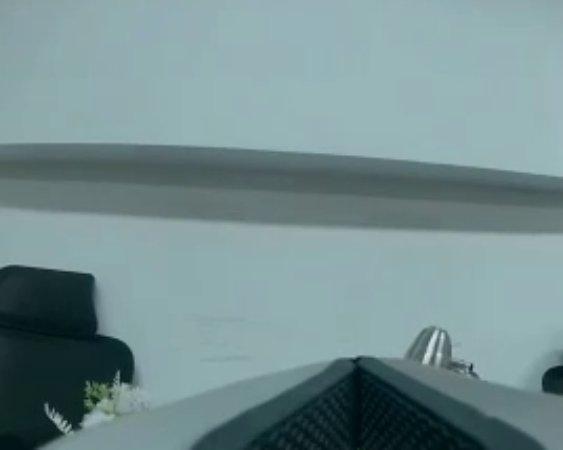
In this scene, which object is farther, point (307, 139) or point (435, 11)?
point (435, 11)

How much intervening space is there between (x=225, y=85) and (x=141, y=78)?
0.236 meters

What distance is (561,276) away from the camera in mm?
805

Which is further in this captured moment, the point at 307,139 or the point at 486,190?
the point at 486,190

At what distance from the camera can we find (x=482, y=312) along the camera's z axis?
0.802m

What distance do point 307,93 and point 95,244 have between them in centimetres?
71.9

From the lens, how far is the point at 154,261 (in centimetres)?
86.1

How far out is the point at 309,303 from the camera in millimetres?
829

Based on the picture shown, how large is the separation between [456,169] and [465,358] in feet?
1.804

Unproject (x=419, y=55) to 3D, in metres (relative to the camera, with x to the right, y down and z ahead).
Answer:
(0.388, -0.499, 0.793)

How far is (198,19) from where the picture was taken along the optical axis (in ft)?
2.714

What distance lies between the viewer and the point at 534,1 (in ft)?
2.779

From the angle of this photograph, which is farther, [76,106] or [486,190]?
[486,190]

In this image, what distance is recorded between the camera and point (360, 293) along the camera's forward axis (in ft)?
2.722

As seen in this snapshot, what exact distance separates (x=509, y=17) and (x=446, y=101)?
54.5 cm

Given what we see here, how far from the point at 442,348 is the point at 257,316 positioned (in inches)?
22.50

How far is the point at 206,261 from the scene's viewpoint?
2.812 feet

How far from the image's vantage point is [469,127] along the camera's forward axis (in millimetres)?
749

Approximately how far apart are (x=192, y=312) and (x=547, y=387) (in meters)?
1.010

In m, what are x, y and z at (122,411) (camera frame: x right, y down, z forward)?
(-0.230, 0.259, 0.407)

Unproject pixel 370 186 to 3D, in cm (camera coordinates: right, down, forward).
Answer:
(25.4, -11.2, 87.9)
